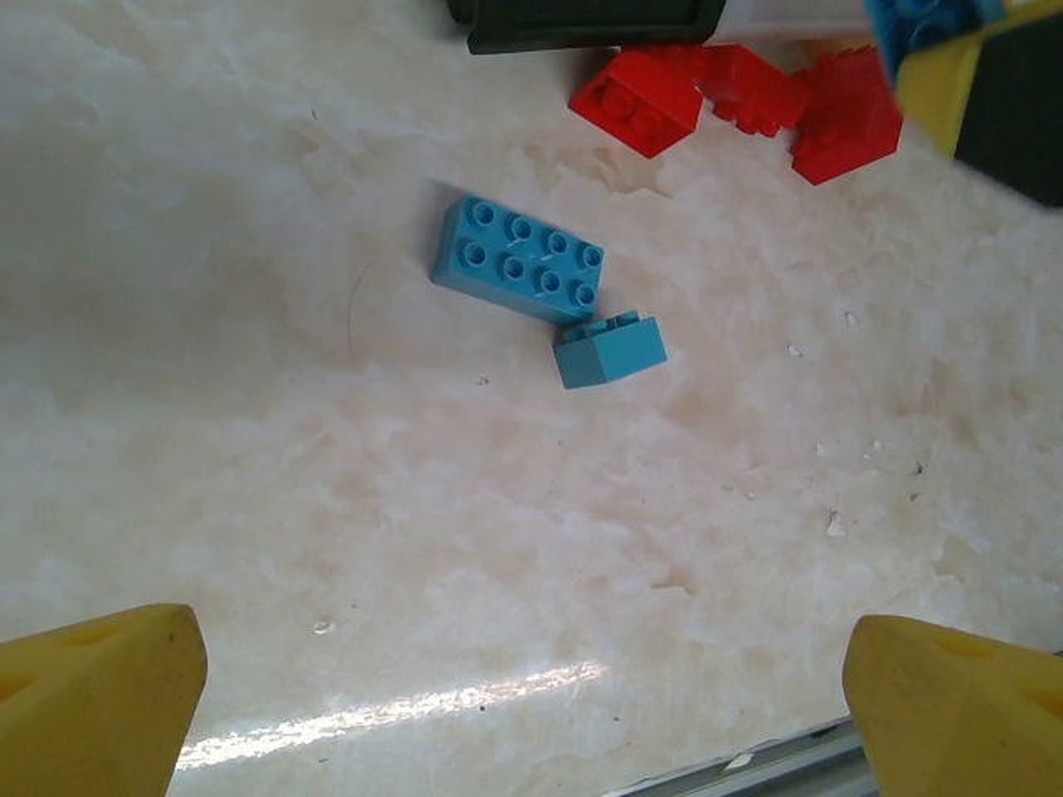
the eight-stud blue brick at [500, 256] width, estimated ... 3.4cm
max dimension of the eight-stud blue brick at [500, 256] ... 6.5cm
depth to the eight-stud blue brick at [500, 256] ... 24.6cm
